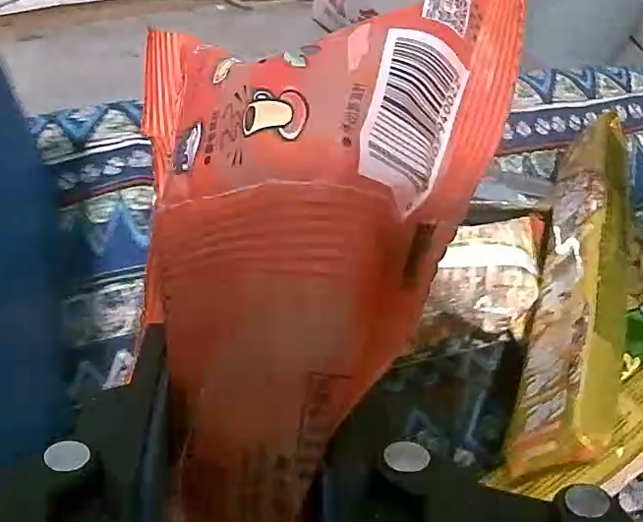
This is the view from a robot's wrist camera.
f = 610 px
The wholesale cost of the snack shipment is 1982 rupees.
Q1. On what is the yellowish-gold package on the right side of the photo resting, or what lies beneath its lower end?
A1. The lower end of the gold package lies above a yellow, patterned surface.

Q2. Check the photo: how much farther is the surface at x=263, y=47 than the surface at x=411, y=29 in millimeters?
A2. 743 millimeters

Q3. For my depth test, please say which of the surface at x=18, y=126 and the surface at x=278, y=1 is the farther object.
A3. The surface at x=278, y=1

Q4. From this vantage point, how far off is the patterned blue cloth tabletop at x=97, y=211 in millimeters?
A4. 284 millimeters

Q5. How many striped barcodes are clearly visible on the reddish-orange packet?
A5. One barcode

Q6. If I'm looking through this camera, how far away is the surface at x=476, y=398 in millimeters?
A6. 292 millimeters

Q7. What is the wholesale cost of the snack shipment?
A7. The wholesale cost of the snack shipment is 1982 rupees.

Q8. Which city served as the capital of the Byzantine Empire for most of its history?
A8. Constantinople

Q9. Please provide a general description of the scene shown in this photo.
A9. A reddish-orange packet with a printed barcode is held upright in the foreground by a black gripper. Behind it are other packaged items, including a gold wrapper on the right, and a blue patterned cloth.

